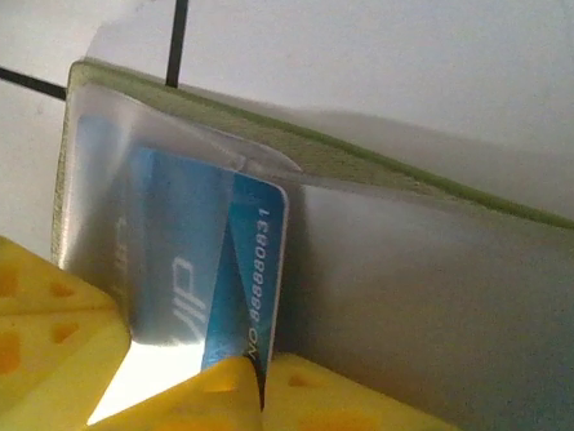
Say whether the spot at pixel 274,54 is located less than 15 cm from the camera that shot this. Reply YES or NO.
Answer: YES
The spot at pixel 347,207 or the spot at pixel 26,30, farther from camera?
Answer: the spot at pixel 26,30
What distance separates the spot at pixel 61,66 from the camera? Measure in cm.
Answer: about 13 cm
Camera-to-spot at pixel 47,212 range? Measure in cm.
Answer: about 15 cm
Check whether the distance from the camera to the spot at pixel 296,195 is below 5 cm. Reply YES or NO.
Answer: NO
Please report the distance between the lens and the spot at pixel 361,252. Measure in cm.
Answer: about 9 cm
